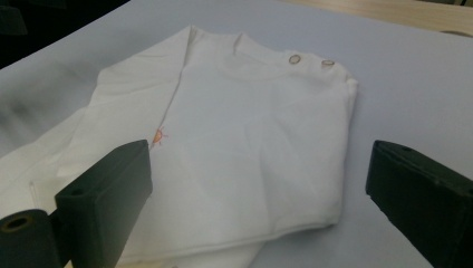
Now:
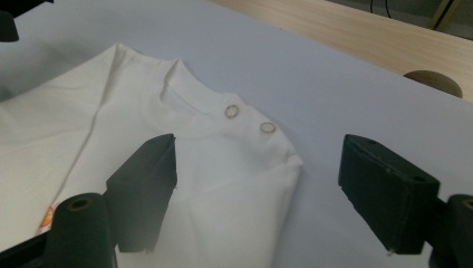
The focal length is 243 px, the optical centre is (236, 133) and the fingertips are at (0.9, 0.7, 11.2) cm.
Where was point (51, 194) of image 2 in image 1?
[157, 122]
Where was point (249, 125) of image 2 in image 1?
[311, 65]
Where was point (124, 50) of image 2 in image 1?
[195, 30]
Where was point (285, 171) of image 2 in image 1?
[346, 87]
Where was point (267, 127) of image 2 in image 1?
[327, 62]
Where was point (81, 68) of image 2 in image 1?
[164, 43]
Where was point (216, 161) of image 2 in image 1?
[289, 89]
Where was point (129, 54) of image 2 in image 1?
[200, 32]
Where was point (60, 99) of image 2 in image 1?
[151, 64]
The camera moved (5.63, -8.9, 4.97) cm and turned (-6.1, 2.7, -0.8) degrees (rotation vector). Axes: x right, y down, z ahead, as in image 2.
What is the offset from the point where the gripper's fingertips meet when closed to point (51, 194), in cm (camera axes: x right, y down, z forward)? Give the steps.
Match in image 1: (157, 122)
Lens distortion: small
With the camera's turn undone = (157, 122) rotated by (6.1, -2.7, 0.8) degrees = (144, 94)
Disparity in y = 94 − 194 = -100 px
Pixels from centre = 94 − 133 = -39 px
Depth = (focal length × move down − pixels from centre × move ahead) / disparity = (243 × (-8.9) − (-39) × 4.97) / (-100) = (-2162.7 − (-193.83)) / (-100) = -1968.87 / (-100) = 19.7 cm
Right of the camera = (x − centre x) × depth / focal length = (51 − 236) × 19.7 / 243 = -15.0 cm
Down from the camera = (y − centre y) × depth / focal length = (194 − 133) × 19.7 / 243 = 4.9 cm
Offset = (right, down, depth) − fingertips = (-15.0, 4.9, 19.7) − (0.9, 0.7, 11.2) = (-15.9, 4.2, 8.5) cm
Between the fingers? no
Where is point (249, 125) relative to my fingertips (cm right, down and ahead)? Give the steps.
Match in image 1: (311, 65)
Lens distortion: small
With the camera's turn undone = (311, 65) rotated by (6.1, -2.7, 0.8) degrees = (302, 38)
Disparity in y = 38 − 125 = -87 px
Pixels from centre = 38 − 133 = -95 px
Depth = (focal length × move down − pixels from centre × move ahead) / disparity = (243 × (-8.9) − (-95) × 4.97) / (-87) = (-2162.7 − (-472.15)) / (-87) = -1690.55 / (-87) = 19.4 cm
Right of the camera = (x − centre x) × depth / focal length = (249 − 236) × 19.4 / 243 = 1.0 cm
Down from the camera = (y − centre y) × depth / focal length = (125 − 133) × 19.4 / 243 = -0.6 cm
Offset = (right, down, depth) − fingertips = (1.0, -0.6, 19.4) − (0.9, 0.7, 11.2) = (0.1, -1.3, 8.2) cm
Between the fingers? no
